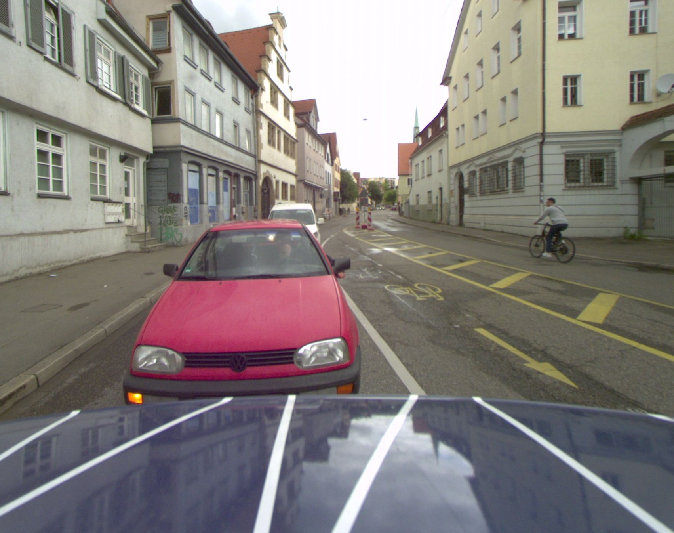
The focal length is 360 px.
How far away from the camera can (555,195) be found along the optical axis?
1652 cm

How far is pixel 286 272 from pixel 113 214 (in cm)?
903

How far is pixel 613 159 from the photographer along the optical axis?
53.8 feet

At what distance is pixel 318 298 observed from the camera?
3.11m

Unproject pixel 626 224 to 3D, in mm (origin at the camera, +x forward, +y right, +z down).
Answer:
(16533, 11838, -1877)

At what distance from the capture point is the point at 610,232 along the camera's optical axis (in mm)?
16666

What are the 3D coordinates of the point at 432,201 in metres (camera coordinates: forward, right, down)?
(33.76, 8.49, -6.09)

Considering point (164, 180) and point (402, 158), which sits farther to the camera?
point (402, 158)

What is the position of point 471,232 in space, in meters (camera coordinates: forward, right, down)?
(22.19, 7.67, -2.14)

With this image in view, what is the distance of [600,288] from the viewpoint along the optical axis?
8.05m

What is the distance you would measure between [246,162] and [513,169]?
47.3ft

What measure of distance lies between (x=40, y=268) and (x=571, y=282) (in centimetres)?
1160

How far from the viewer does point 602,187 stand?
1676 cm

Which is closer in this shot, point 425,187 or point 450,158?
point 450,158

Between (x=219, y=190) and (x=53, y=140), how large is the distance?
9.37 m

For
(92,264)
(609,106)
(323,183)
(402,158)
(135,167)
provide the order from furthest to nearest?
(402,158) > (323,183) > (609,106) > (135,167) > (92,264)

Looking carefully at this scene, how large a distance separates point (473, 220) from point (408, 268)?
50.5 feet

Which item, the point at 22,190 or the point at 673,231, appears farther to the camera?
the point at 673,231

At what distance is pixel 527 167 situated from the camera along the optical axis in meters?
17.2

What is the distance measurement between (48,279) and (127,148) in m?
5.16

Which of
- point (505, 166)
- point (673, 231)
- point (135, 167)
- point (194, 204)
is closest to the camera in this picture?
point (135, 167)

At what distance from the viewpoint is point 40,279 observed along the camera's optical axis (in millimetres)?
7328

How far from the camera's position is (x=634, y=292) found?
303 inches
